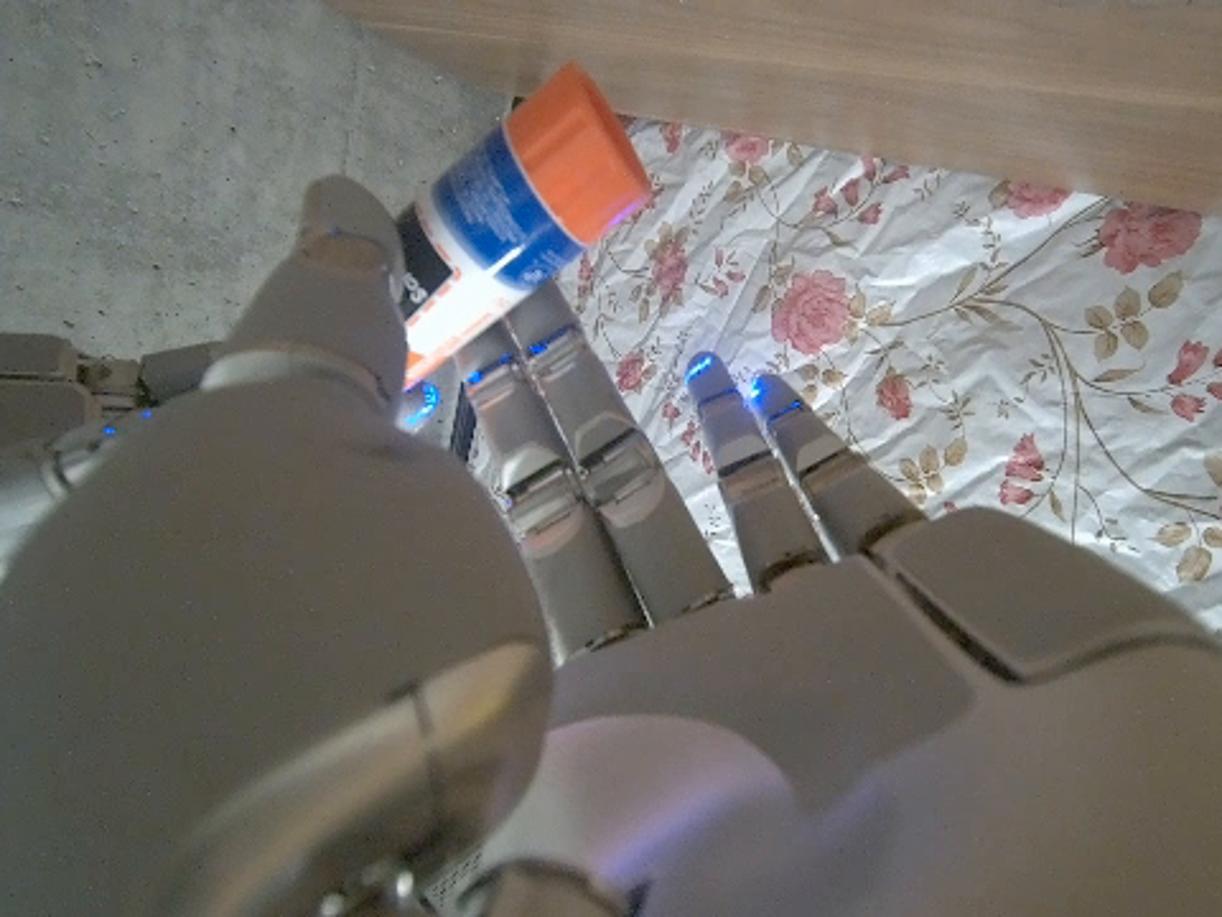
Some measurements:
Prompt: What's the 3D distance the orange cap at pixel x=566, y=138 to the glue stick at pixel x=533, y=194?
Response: 1.1 cm.

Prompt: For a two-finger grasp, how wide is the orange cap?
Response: 1.8 cm.

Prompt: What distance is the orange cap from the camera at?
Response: 9.8 cm.

